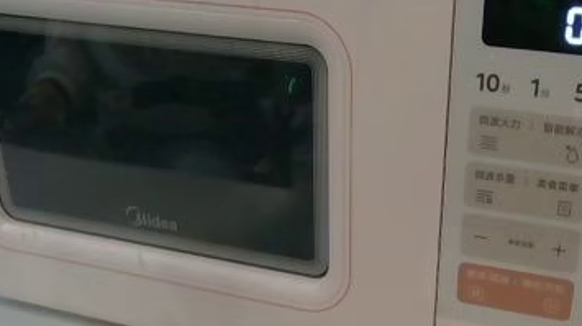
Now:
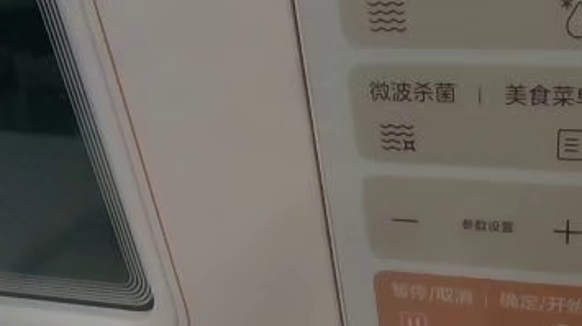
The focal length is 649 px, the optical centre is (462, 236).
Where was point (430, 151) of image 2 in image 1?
[498, 204]
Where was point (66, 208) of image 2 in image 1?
[293, 214]
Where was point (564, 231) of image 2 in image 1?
[557, 249]
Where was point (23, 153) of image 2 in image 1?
[279, 183]
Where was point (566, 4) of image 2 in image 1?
[568, 147]
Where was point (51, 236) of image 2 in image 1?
[278, 229]
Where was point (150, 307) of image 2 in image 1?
[323, 275]
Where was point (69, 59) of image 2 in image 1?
[325, 141]
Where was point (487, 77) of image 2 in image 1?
[530, 174]
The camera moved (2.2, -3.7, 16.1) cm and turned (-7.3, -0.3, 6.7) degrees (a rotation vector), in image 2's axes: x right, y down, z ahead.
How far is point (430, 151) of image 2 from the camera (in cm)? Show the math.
Same point in image 1: (498, 204)
Lens distortion: small
Corrected for the turn = (498, 204) rotated by (7.3, 0.3, -6.7) degrees = (493, 116)
Shift in x = 493 − 430 = 63 px
Pixels from centre = 493 − 462 = 31 px
Depth = (focal length × move right − pixels from centre × move ahead) ÷ shift = (649 × 2.2 − 31 × 16.1) ÷ 63 = (1427.8 − 499.1) ÷ 63 = 928.7 ÷ 63 = 14.7 cm
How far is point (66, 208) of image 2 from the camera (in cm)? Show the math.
Same point in image 1: (293, 214)
Lens distortion: small
Corrected for the turn = (293, 214) rotated by (7.3, 0.3, -6.7) degrees = (289, 151)
Shift in x = 289 − 66 = 223 px
Pixels from centre = 289 − 462 = -173 px
Depth = (focal length × move right − pixels from centre × move ahead) ÷ shift = (649 × 2.2 − (-173) × 16.1) ÷ 223 = (1427.8 − (-2785.3)) ÷ 223 = 4213.1 ÷ 223 = 18.9 cm
